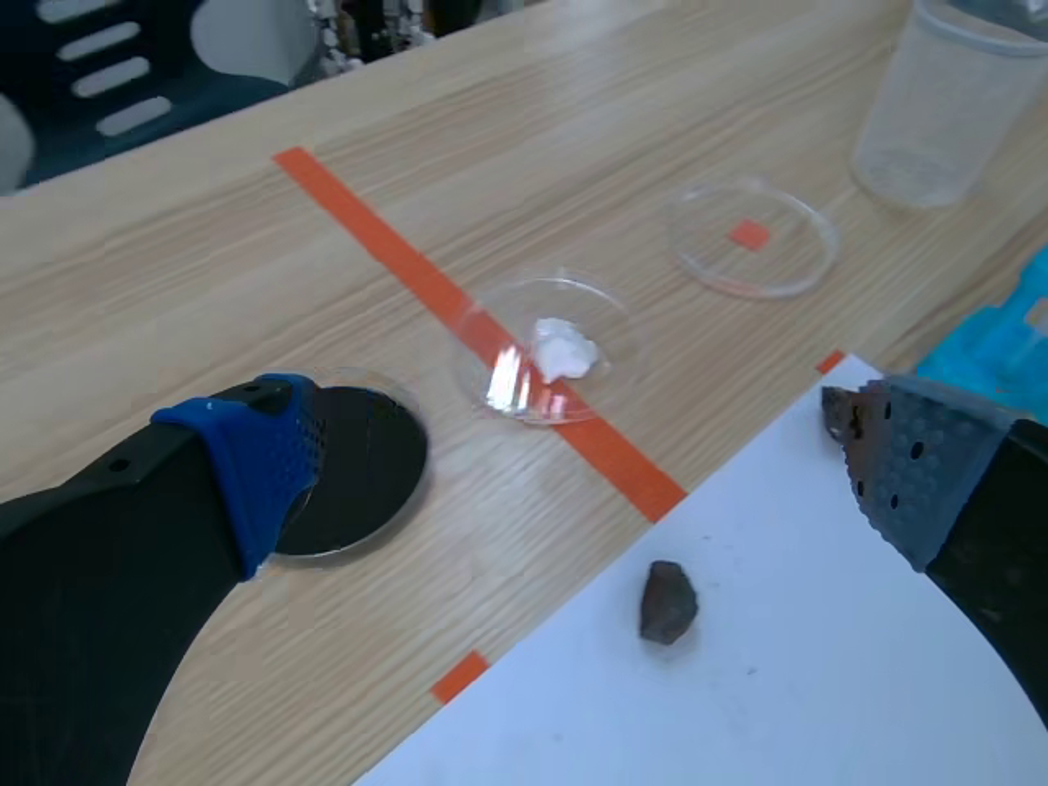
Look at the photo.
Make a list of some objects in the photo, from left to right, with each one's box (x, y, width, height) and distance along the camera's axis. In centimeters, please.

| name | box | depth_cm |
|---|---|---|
| dark green chair | [0, 0, 288, 185] | 87.4 |
| bright blue plastic object | [151, 375, 172, 205] | 9.7 |
| black round disc | [277, 388, 152, 169] | 26.3 |
| white paper sheet | [359, 386, 689, 400] | 22.1 |
| clear petri dish | [450, 270, 194, 156] | 30.2 |
| white cotton piece | [532, 318, 67, 67] | 28.5 |
| dark brown rock | [640, 560, 59, 85] | 21.2 |
| clear petri dish | [670, 178, 170, 122] | 35.4 |
| dark brown rock | [822, 386, 30, 58] | 26.4 |
| clear plastic cup | [853, 0, 195, 208] | 31.7 |
| bright blue plastic object | [917, 249, 131, 175] | 27.2 |

